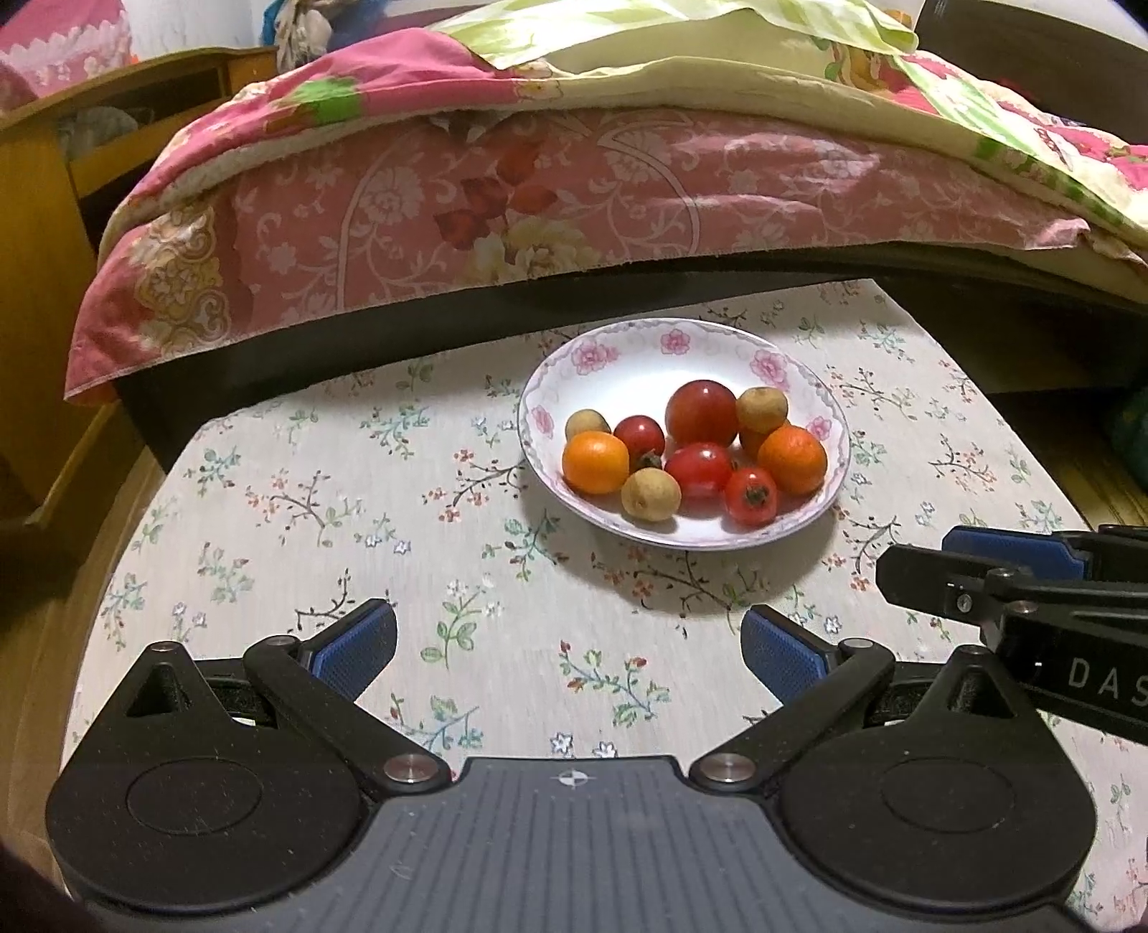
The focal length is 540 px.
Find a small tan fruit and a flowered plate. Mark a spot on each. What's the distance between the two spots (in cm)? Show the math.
Small tan fruit: pixel (651, 494), depth ≈ 25.1 cm
Flowered plate: pixel (628, 367), depth ≈ 34.3 cm
Difference in the image plane ≈ 8.1 cm
Depth difference = 34.3 − 25.1 = 9.2 cm
Total distance = √(difference in the image plane² + depth difference²) = √(8.1² + 9.2²) = 12.3 cm
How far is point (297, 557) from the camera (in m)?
0.26
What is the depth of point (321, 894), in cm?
3.7
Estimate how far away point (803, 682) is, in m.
0.10
